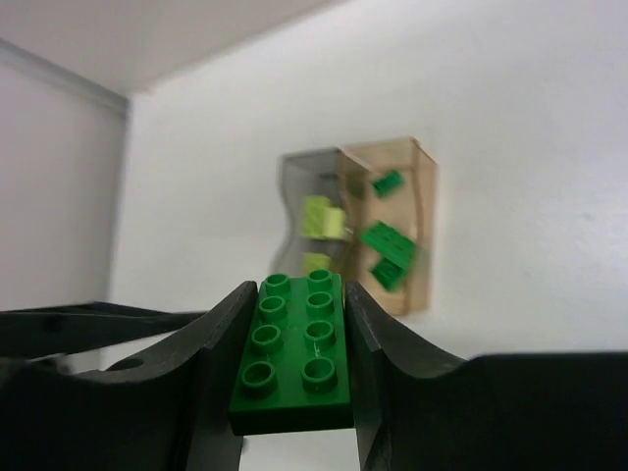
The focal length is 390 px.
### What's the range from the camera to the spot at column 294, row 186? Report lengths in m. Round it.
0.45

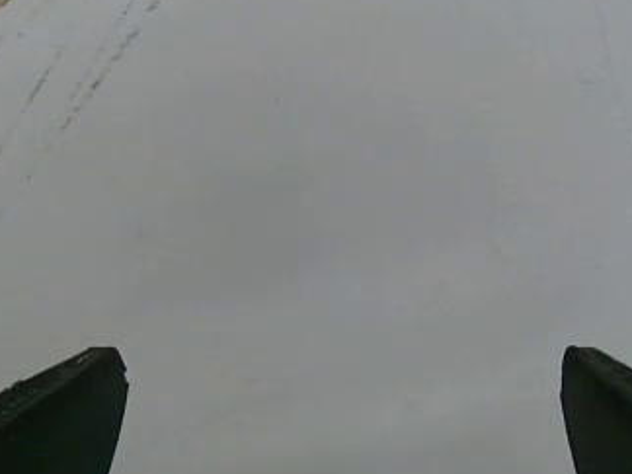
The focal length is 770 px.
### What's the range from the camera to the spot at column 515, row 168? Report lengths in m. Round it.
0.34

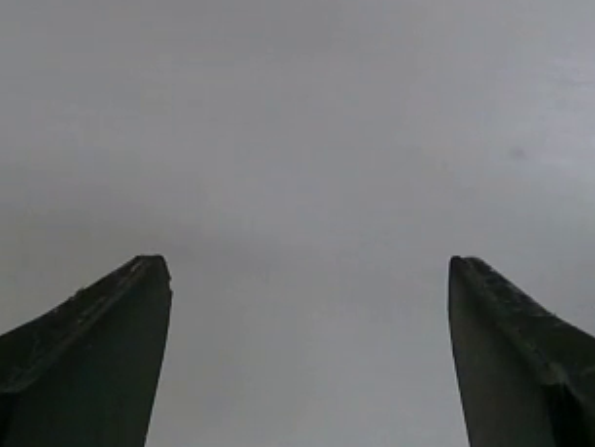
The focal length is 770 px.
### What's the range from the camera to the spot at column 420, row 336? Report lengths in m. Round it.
0.32

